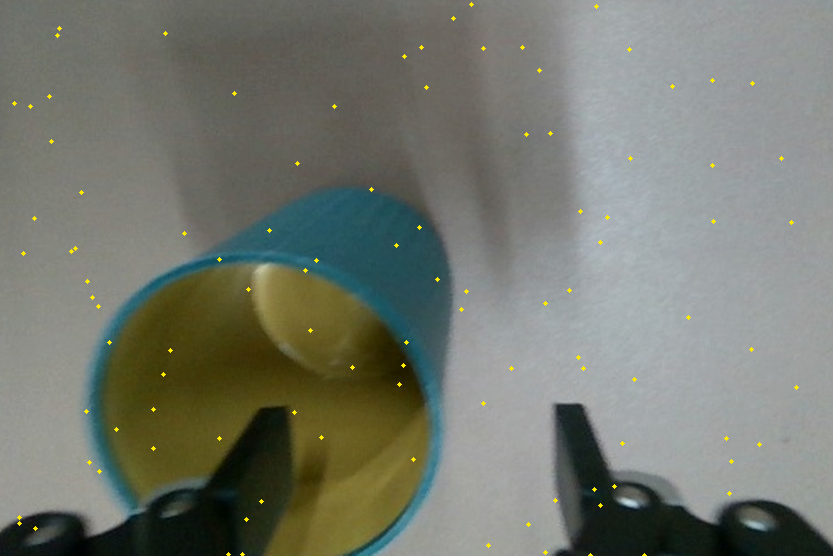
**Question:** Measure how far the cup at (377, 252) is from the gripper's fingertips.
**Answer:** Close to 0.047 metres.

